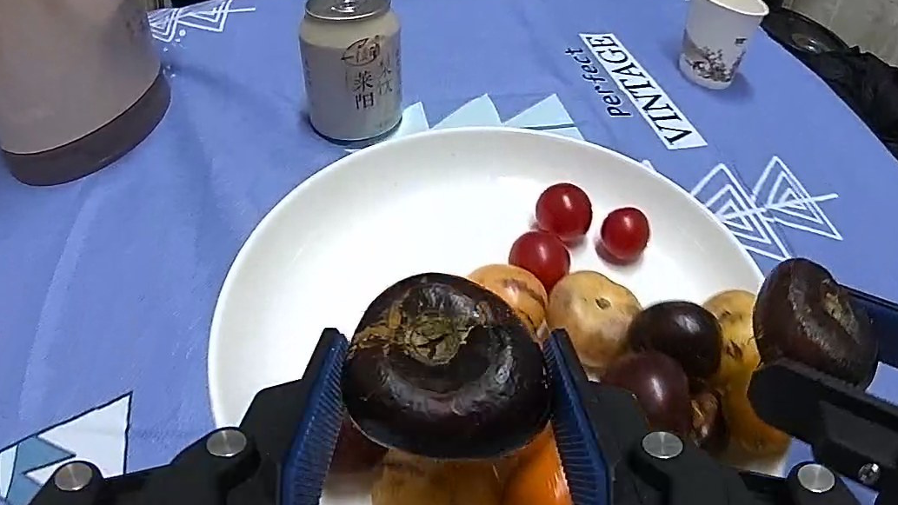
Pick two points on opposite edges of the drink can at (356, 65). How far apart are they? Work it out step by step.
Real span ≈ 6.1 cm
Edges: (303, 68), (400, 63)
Span in the image = sqrt((400 - 303)^2 + (68 - 63)^2) = 97 px
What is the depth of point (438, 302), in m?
0.115
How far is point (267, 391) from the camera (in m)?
0.094
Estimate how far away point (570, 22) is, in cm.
49.2
